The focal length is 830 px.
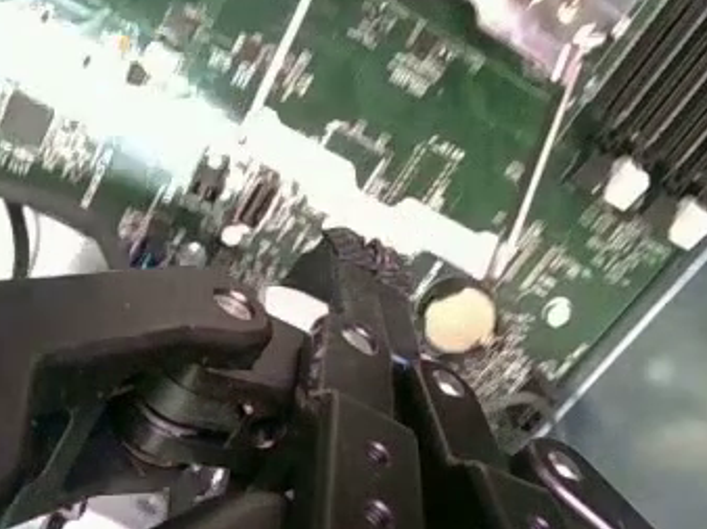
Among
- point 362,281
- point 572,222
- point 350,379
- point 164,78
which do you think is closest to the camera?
point 350,379

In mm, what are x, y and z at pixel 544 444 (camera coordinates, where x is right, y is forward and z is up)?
(29, 125, -27)

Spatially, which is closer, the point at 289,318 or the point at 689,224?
the point at 289,318

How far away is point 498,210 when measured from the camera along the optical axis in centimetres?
21.9

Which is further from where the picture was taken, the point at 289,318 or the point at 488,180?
the point at 488,180

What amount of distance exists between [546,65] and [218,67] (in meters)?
0.08

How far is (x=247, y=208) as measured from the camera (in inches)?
7.87

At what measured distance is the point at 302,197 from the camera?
0.703ft

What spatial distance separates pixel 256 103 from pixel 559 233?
0.09m

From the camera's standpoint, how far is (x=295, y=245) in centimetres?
22.1

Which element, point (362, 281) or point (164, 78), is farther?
point (164, 78)

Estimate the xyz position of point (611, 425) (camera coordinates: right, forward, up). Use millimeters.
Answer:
(68, 220, -42)

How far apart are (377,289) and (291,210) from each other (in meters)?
0.07

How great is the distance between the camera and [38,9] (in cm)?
19.0

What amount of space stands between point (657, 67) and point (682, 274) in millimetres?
54

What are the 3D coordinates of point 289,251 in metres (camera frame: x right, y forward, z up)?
(-0.017, 0.221, 0.003)

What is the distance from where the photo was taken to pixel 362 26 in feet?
0.64

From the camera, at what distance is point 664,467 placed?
197 millimetres

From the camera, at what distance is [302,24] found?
0.20 m

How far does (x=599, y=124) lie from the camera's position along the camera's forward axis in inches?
8.17

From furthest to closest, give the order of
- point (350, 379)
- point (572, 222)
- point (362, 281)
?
point (572, 222), point (362, 281), point (350, 379)

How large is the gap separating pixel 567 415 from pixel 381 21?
4.74 inches
